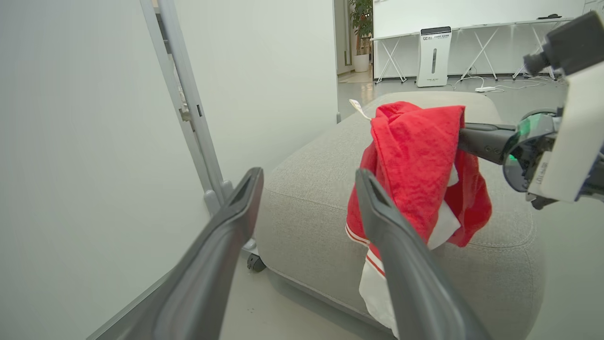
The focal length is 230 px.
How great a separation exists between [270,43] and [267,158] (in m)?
0.424

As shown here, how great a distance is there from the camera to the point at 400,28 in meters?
3.050

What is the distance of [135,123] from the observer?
0.517 m

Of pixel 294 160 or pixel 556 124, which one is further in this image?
pixel 294 160

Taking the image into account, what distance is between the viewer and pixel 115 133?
485mm

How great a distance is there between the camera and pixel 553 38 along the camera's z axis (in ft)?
0.451

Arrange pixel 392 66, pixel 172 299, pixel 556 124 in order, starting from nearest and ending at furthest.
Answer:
pixel 172 299, pixel 556 124, pixel 392 66

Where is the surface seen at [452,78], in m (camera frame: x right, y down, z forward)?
(1.932, -1.108, 2.942)

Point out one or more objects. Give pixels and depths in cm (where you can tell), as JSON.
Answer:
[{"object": "hanging clothing", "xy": [415, 156]}, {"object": "seat", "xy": [321, 198], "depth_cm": 43.7}]

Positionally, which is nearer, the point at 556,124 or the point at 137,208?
the point at 556,124

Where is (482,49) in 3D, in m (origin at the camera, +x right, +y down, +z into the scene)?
(2.124, -1.359, 2.656)

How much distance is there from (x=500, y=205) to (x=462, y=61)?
10.827ft

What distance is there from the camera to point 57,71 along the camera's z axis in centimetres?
39.1

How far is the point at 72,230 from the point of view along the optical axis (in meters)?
0.437

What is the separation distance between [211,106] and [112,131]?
0.852ft

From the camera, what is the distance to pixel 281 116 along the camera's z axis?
0.954m

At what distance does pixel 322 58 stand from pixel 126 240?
1.080m

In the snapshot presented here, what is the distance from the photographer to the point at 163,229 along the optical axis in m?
0.601
